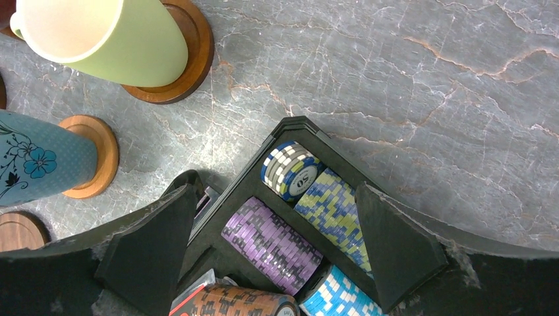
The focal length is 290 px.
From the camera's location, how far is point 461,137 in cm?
23.6

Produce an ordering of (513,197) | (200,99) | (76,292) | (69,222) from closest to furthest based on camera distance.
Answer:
1. (76,292)
2. (513,197)
3. (200,99)
4. (69,222)

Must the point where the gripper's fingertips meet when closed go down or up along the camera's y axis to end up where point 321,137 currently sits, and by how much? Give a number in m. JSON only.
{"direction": "up", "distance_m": 0.033}

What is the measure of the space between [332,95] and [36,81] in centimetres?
33.4

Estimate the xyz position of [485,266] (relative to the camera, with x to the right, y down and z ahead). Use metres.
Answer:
(0.042, 0.022, 0.057)

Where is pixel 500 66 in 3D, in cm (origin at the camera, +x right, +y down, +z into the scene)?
(18.3, -7.6, 23.2)

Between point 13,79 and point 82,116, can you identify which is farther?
point 13,79

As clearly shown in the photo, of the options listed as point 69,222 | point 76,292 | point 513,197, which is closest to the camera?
point 76,292

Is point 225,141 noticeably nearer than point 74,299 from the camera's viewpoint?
No

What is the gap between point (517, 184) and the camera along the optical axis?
0.747 feet

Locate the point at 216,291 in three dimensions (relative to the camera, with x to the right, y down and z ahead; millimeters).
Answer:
(-45, 97, 208)

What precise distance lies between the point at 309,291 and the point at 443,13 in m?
0.253

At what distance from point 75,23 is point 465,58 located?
31.1 cm

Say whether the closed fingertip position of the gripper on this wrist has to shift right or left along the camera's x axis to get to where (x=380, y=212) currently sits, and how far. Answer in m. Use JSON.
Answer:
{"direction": "right", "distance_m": 0.043}

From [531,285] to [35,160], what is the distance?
291 mm

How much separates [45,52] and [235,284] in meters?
0.208

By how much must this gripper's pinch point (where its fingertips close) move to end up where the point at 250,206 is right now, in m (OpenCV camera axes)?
(-0.019, 0.018, 0.057)

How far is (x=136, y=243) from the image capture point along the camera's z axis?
0.086 metres

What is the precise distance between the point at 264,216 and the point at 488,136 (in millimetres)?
194

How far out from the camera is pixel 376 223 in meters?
0.118

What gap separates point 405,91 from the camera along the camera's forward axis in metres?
0.246

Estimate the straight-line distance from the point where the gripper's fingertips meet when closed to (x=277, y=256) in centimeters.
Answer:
6.8

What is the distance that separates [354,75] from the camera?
0.254 meters

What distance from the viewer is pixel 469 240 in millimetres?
77

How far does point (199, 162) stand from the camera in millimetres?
281

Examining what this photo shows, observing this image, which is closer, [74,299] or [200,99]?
[74,299]

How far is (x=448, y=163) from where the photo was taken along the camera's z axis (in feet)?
0.780
